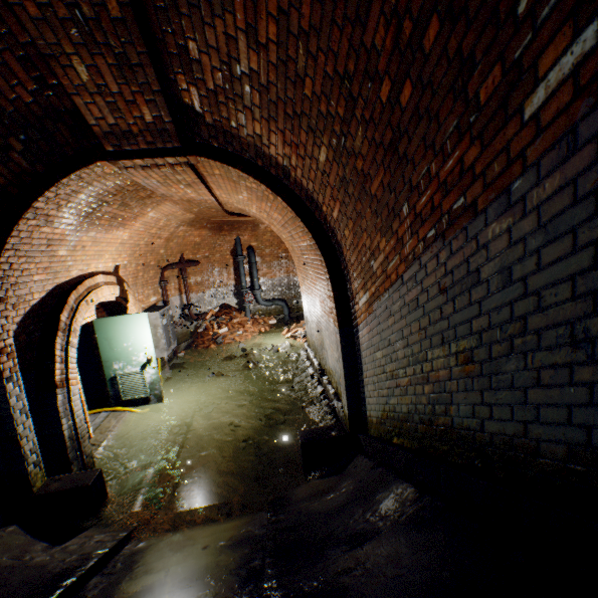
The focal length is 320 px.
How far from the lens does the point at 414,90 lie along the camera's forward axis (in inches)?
77.3

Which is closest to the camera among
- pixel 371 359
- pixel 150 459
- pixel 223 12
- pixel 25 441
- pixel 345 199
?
pixel 223 12

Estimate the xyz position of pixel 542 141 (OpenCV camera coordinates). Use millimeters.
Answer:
(989, -640, 1285)

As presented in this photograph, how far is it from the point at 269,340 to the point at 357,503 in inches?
356

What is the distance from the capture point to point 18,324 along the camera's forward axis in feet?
14.7

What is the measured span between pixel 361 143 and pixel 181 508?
539 centimetres

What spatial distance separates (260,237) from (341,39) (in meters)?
11.2

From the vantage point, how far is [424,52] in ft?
5.87

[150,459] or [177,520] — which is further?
[150,459]

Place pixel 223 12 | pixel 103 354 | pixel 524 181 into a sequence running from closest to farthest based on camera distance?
pixel 524 181
pixel 223 12
pixel 103 354

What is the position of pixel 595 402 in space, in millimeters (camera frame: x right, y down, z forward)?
(1159, 405, 1221)

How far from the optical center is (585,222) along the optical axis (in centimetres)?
117

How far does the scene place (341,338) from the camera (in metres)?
4.41

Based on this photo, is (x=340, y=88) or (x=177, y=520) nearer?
(x=340, y=88)

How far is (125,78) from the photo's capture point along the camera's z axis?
9.68ft

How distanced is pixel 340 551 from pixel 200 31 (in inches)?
165

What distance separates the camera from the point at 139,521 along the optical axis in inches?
166

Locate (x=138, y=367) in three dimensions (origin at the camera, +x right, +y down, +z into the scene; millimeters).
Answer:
(-3550, 1517, 7205)

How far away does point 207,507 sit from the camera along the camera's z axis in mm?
4697

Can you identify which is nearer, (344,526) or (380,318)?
(344,526)

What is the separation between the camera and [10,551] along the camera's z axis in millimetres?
3368

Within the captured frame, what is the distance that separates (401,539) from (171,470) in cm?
469

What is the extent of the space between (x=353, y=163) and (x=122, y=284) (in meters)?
6.45
